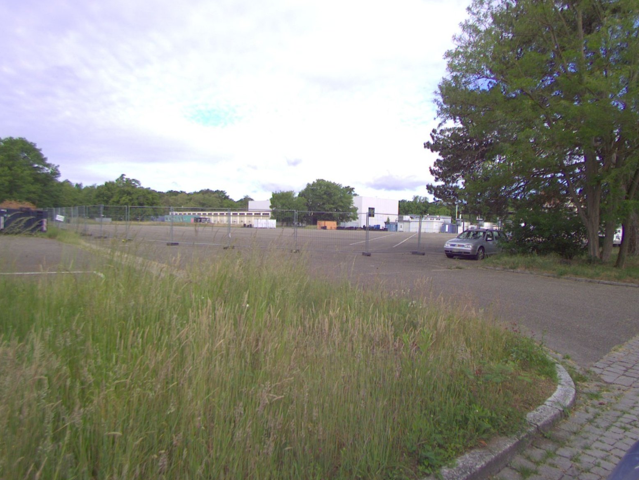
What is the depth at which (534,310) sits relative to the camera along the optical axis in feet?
24.9

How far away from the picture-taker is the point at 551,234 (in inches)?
610

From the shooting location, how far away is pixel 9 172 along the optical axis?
62.6 metres

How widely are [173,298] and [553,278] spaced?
38.4ft

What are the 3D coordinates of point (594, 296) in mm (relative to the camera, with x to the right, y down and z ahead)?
(6376, 1252, 9430)

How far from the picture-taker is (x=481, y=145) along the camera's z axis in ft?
89.2

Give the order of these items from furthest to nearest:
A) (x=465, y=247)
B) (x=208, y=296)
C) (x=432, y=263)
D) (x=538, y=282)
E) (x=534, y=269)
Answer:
(x=465, y=247)
(x=432, y=263)
(x=534, y=269)
(x=538, y=282)
(x=208, y=296)

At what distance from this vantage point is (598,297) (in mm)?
9294

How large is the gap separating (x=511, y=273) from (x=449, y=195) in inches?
459

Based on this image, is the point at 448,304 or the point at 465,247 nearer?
the point at 448,304

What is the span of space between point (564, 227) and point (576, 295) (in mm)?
7711

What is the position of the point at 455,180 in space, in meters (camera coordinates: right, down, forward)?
(7.91, -3.32, 23.72)

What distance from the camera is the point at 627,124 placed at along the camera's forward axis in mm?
11892

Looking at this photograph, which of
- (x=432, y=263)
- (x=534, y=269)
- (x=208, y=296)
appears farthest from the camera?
(x=432, y=263)

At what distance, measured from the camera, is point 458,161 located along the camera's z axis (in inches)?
892

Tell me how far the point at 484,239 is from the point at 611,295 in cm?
960

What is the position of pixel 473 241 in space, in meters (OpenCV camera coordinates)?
(7.19, 0.04, 19.04)

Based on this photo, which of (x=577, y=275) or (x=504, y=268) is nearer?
(x=577, y=275)

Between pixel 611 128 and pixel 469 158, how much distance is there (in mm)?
8322

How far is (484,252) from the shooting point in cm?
1912

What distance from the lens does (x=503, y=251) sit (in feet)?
57.1

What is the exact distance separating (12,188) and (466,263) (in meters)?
72.2

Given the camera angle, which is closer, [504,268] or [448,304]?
[448,304]
